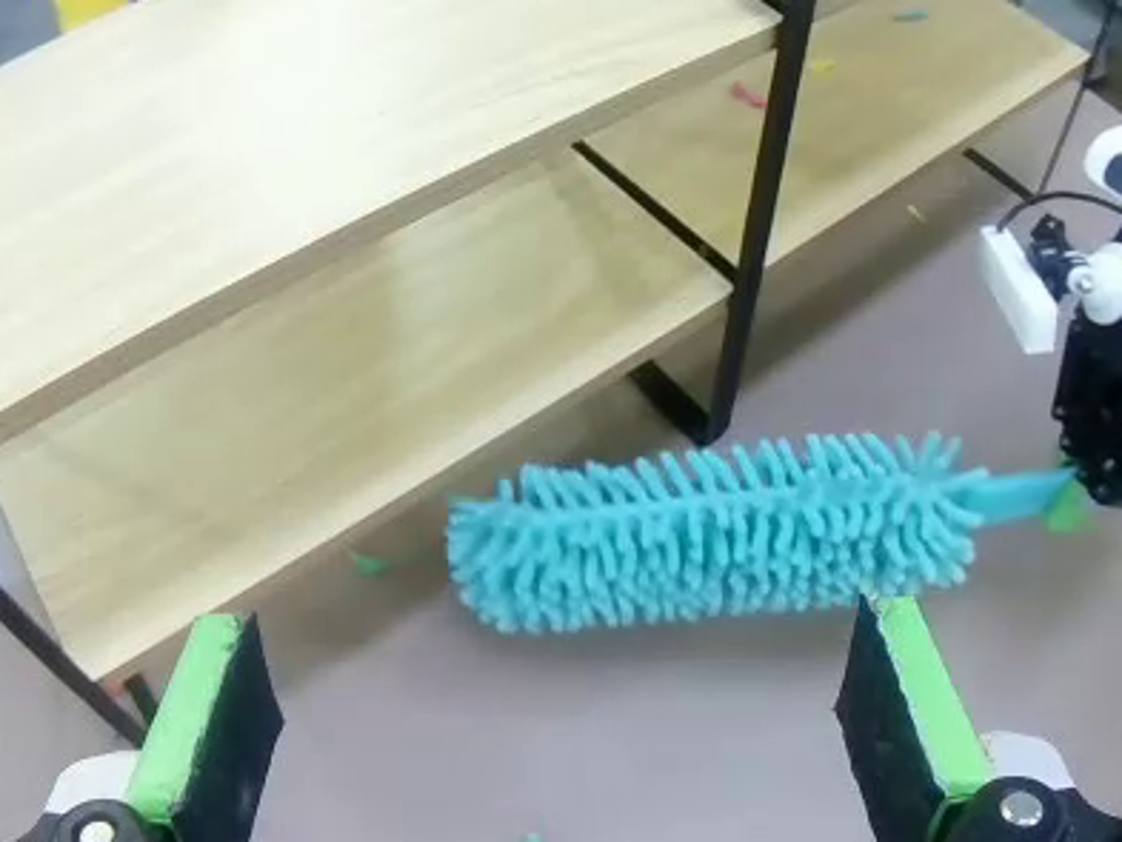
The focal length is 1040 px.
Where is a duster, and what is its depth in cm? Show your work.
Location: (712, 529)
Edges: (752, 446), (769, 614)
Size in pixels = √((769 − 752)² + (614 − 446)²) = 169 px
Actual size ≈ 9.0 cm
Depth = focal length × actual size / size in pixels = 1040 × 9.0 / 169 = 55.4 cm
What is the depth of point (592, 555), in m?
0.52
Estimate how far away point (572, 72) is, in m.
0.41
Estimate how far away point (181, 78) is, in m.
0.42
